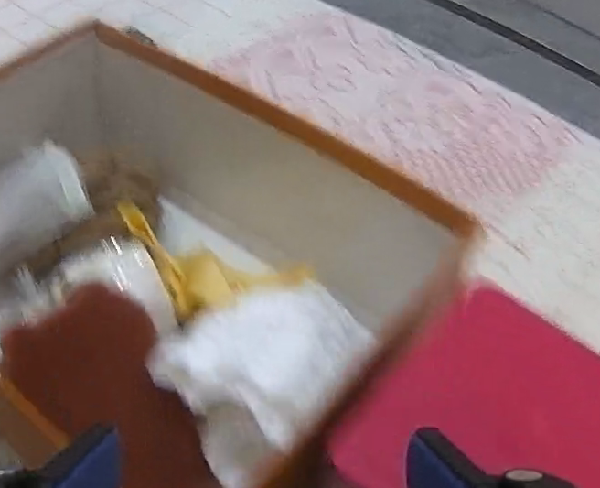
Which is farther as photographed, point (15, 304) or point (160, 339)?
point (15, 304)

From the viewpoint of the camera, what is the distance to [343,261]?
412mm

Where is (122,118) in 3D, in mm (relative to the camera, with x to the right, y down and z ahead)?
(-129, -92, 486)

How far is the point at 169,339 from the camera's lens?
0.323m

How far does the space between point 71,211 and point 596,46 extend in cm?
157.8

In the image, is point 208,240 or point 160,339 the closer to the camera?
point 160,339

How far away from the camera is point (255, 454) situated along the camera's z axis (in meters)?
0.302

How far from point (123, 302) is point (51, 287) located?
0.084 metres

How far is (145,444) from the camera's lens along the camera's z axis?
0.306m

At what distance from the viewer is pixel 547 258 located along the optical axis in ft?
1.602

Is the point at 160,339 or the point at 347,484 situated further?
the point at 160,339

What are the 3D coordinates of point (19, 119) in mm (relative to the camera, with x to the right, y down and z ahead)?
(-189, -86, 434)

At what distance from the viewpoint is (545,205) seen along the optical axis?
528 millimetres

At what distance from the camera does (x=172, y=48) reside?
633 millimetres

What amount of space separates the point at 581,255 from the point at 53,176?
1.243 feet

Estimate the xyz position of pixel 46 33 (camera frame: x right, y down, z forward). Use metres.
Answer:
(-0.256, -0.217, 0.645)

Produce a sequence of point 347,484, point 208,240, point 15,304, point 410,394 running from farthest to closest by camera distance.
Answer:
point 208,240
point 15,304
point 410,394
point 347,484

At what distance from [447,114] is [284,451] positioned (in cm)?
42.4

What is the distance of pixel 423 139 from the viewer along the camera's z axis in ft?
1.871

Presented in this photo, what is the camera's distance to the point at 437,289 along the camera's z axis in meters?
0.311

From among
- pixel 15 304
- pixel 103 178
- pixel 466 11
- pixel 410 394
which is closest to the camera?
pixel 410 394

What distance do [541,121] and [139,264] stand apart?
0.411 meters
